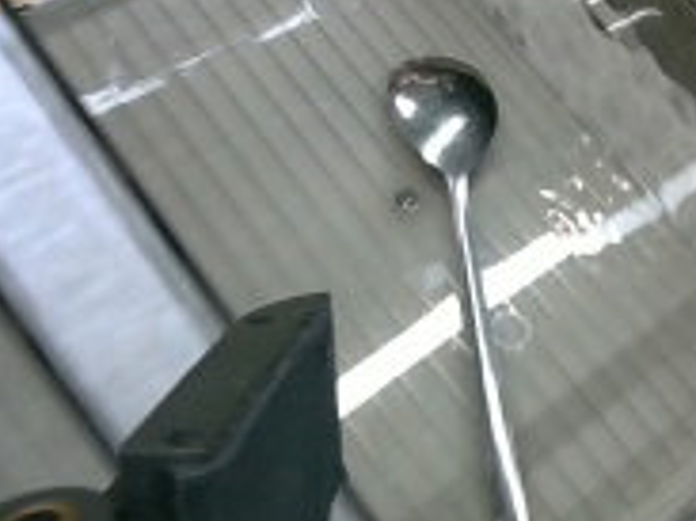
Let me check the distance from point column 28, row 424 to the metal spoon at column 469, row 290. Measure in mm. around 128 mm
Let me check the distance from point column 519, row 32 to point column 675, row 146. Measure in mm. around 79 mm
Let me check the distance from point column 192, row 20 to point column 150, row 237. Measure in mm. around 85 mm
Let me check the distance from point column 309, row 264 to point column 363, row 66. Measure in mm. around 79 mm
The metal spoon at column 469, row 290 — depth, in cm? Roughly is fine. around 26 cm
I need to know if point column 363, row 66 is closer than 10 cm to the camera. nope
